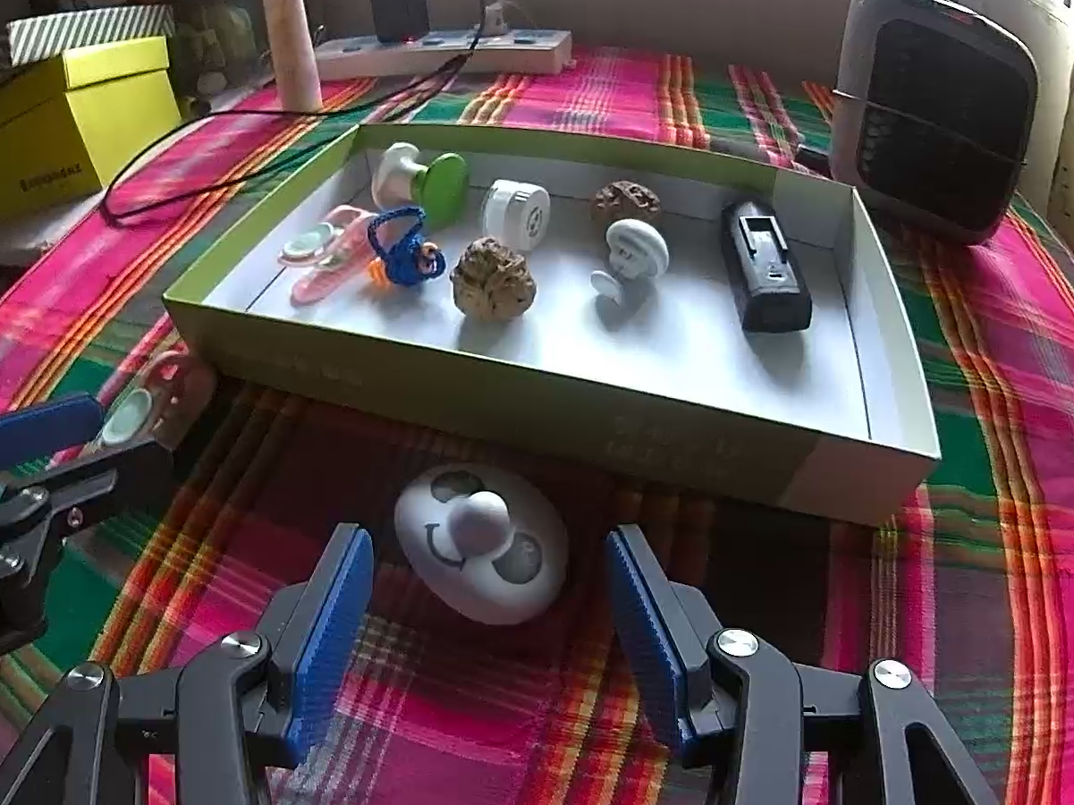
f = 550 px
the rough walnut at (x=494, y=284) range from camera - 6.7in
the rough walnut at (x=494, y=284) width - 1.1in
